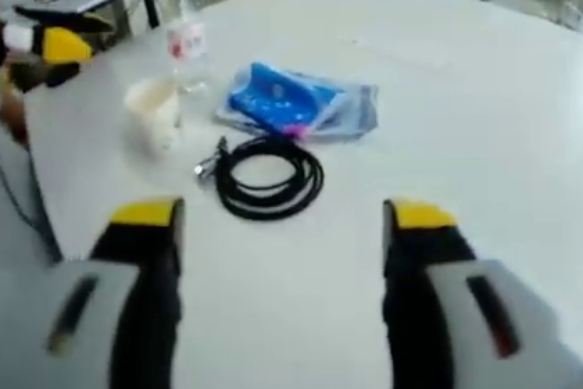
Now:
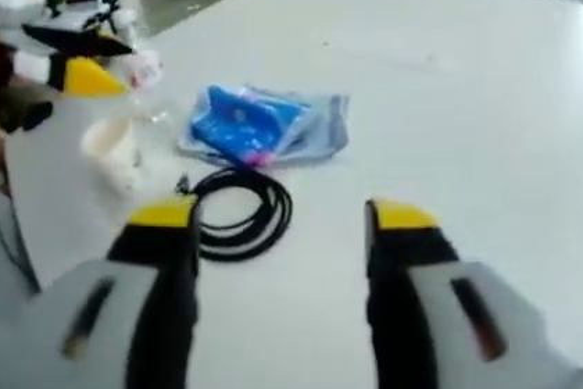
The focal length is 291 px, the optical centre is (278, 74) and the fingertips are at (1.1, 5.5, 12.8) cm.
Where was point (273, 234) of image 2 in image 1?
[305, 198]
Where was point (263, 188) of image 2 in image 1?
[297, 158]
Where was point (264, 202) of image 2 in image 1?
[297, 170]
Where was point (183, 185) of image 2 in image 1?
[223, 147]
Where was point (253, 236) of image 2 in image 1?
[286, 199]
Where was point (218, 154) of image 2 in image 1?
[254, 124]
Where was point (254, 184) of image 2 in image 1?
[289, 154]
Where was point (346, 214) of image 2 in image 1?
[371, 192]
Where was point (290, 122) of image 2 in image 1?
[328, 102]
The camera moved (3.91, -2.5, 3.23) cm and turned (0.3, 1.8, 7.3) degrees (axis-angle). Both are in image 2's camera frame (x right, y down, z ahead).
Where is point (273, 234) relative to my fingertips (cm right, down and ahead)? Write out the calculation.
Match in image 1: (305, 198)
Lens distortion: too large to triangulate
Depth by eye ≈ 23.2 cm
Right of the camera ≈ -0.5 cm
Down from the camera ≈ 14.3 cm
From the fingertips = (right, down, depth) − fingertips = (-0.5, 14.3, 23.2) − (1.1, 5.5, 12.8) = (-1.6, 8.8, 10.4) cm
If I closed now, would that point be between the fingertips? no
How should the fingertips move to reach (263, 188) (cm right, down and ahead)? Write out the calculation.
Match in image 1: (297, 158)
Lens distortion: too large to triangulate
Depth by eye ≈ 27.9 cm
Right of the camera ≈ -1.6 cm
Down from the camera ≈ 11.6 cm
From the fingertips = (right, down, depth) − fingertips = (-1.6, 11.6, 27.9) − (1.1, 5.5, 12.8) = (-2.7, 6.1, 15.1) cm
If I closed now, would that point be between the fingertips? no
